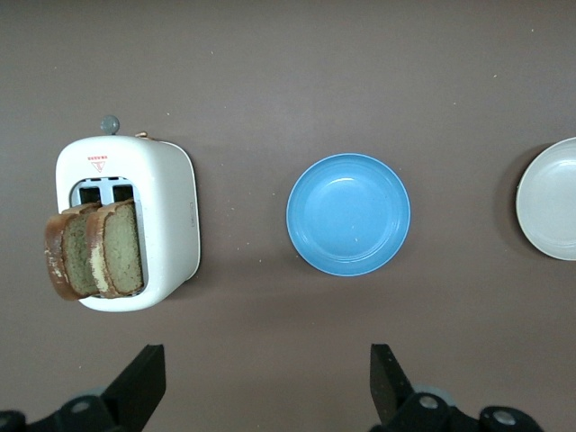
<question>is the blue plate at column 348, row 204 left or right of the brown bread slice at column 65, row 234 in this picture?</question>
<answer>right</answer>
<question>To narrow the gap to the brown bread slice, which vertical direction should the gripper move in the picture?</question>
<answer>up</answer>
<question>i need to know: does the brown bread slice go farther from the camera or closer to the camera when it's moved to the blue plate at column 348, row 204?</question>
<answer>farther</answer>
